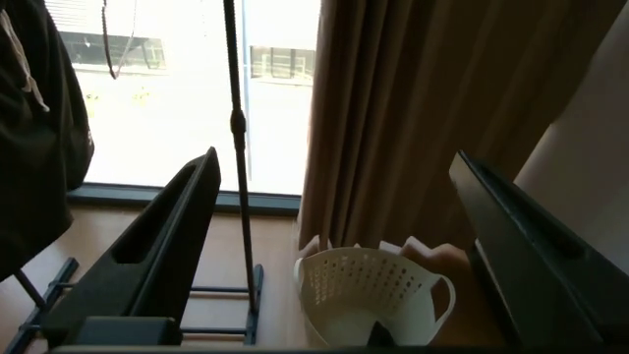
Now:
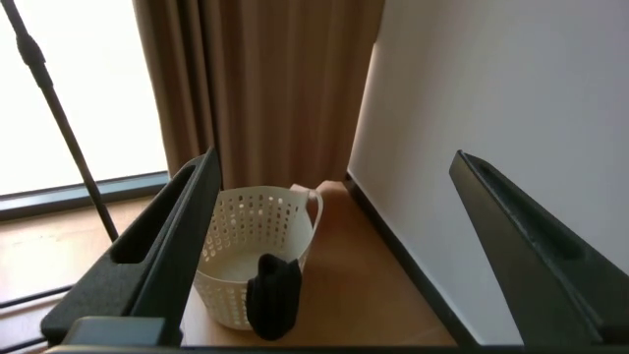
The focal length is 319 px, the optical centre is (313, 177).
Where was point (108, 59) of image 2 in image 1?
[280, 92]
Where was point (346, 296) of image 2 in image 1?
out of view
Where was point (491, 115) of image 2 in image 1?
out of view
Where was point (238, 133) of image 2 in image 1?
[376, 187]
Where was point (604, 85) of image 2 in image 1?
out of view
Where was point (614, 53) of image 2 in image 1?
out of view
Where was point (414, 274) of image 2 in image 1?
out of view
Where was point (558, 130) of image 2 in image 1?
out of view
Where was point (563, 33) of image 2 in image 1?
out of view
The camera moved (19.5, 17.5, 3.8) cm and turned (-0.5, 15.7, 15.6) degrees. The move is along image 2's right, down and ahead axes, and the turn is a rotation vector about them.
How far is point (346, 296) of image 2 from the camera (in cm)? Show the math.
Same point in image 1: out of view, so can't triangulate
Depth ≈ 111.3 cm
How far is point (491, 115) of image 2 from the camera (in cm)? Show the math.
Same point in image 1: out of view, so can't triangulate
Depth ≈ 79.6 cm
